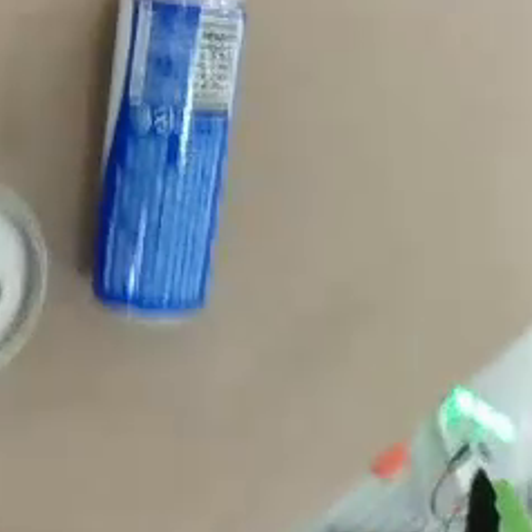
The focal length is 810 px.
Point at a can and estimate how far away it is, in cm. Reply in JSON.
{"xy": [177, 36], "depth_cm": 29.8}
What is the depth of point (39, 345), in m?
0.369
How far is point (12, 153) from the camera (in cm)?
32.7
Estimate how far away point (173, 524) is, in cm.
46.9
